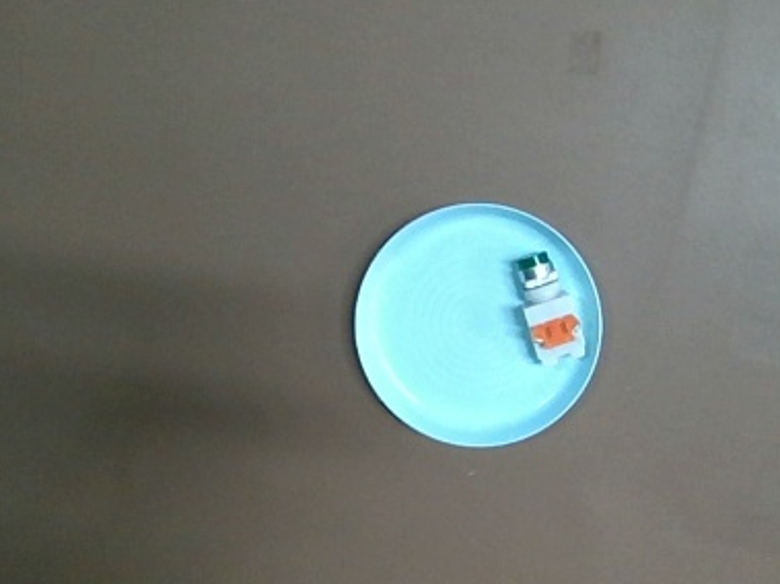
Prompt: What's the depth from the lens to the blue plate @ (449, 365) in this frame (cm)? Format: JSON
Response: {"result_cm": 61.2}

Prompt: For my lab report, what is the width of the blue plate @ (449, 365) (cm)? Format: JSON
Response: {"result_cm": 18.4}

